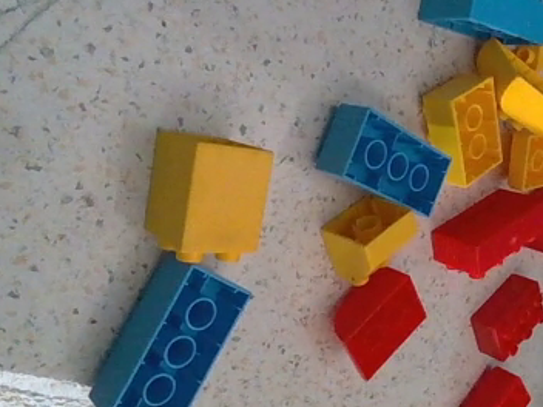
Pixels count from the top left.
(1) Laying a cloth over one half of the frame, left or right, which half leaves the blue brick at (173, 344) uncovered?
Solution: Right
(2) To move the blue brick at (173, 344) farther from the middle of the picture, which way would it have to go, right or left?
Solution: Left
